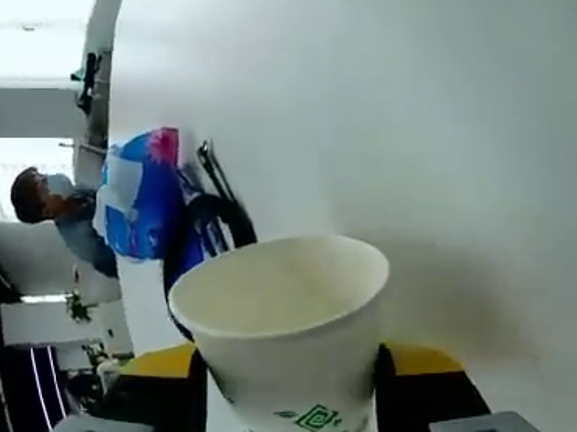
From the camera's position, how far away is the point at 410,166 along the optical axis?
0.131 meters

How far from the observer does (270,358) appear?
7.8 centimetres

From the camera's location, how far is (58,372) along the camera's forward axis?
159.84 inches

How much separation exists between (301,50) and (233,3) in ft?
0.444

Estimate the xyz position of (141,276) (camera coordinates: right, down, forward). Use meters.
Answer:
(-0.287, 0.121, 0.593)

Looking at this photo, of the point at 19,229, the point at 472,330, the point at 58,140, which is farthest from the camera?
the point at 19,229

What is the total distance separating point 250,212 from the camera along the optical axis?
0.238 metres

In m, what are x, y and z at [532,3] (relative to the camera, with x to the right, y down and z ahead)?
(0.089, -0.076, 0.075)

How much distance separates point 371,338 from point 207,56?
312 millimetres

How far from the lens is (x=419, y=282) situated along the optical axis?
0.130 m

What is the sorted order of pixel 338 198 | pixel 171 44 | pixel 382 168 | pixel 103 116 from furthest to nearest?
pixel 103 116, pixel 171 44, pixel 338 198, pixel 382 168

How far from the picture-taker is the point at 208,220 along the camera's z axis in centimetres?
27.3

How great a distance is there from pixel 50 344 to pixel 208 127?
6.071 m

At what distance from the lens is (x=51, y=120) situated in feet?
8.727

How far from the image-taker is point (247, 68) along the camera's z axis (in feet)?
0.775

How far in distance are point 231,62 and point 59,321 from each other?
19.386ft

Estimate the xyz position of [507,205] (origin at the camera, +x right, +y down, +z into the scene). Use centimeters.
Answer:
(7.7, -0.3, 9.7)

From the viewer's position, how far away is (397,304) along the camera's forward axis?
13.9 centimetres

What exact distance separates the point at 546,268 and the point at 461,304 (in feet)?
0.124

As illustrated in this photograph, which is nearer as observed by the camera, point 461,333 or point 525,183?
point 525,183

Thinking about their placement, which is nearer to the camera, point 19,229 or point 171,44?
point 171,44

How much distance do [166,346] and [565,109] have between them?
0.555m
